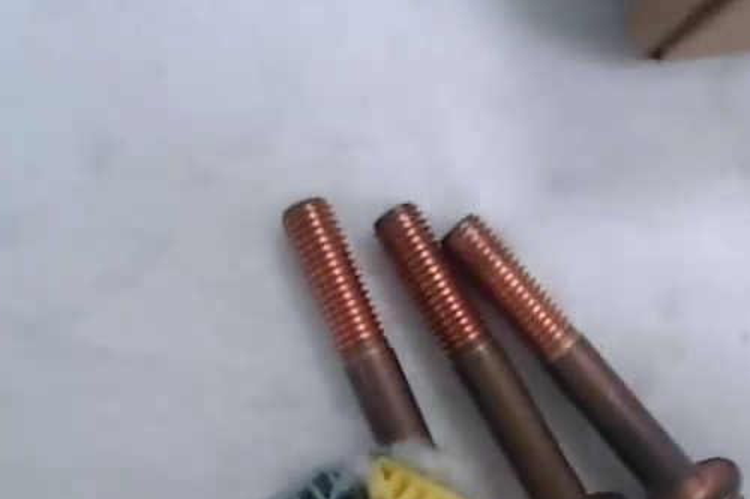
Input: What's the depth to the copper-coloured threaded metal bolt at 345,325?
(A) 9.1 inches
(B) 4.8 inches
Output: B
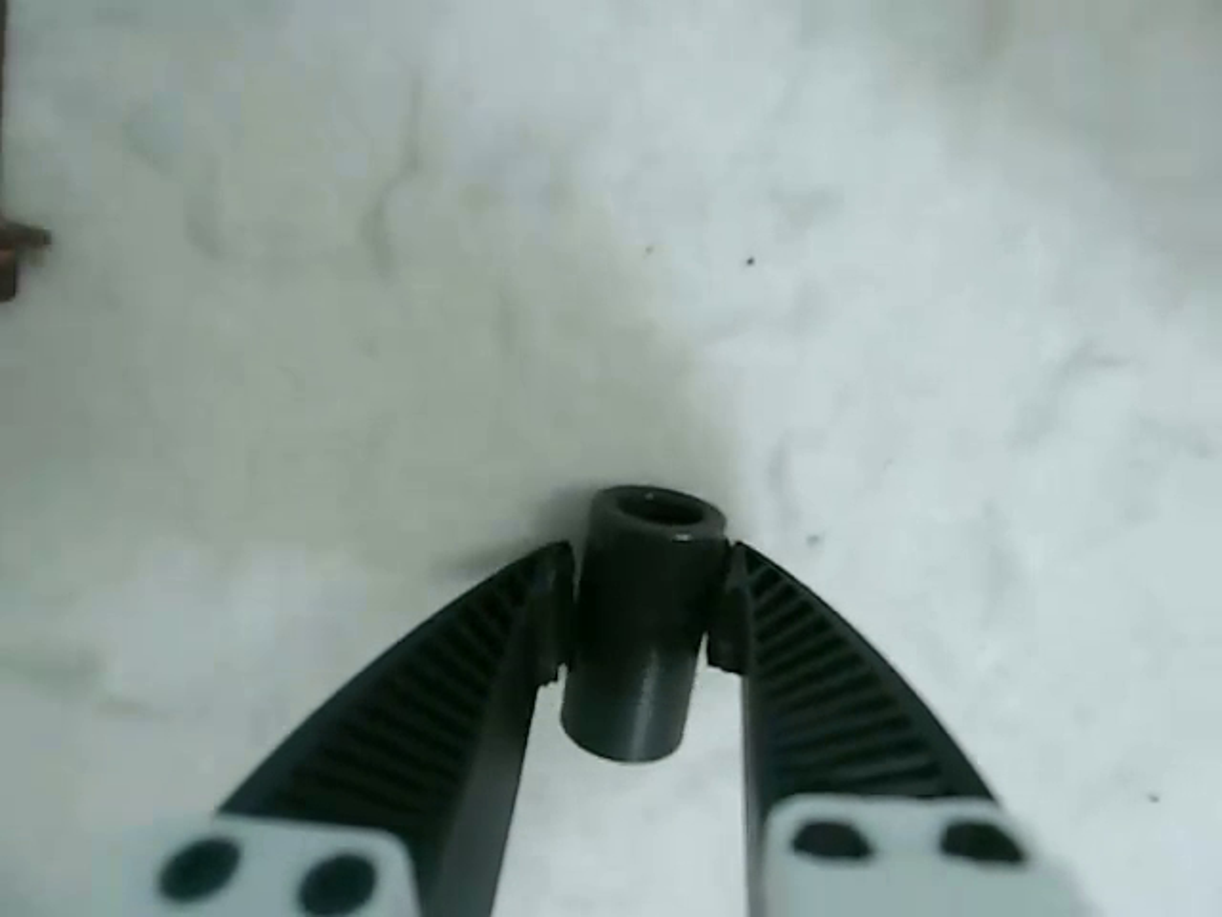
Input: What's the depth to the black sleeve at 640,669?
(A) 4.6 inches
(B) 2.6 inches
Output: A
